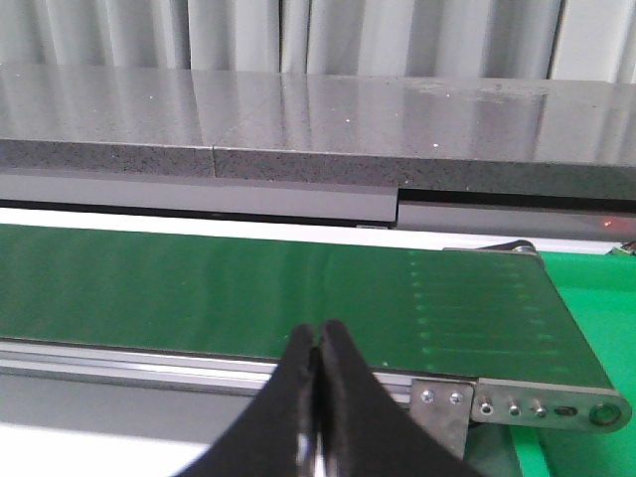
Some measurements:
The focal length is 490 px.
The distance from the camera to point (505, 374) is 27.5 cm.
The actual distance between point (30, 412) and point (505, 374) is close to 31.4 cm.
Point (484, 207) is at a depth of 58.3 cm.
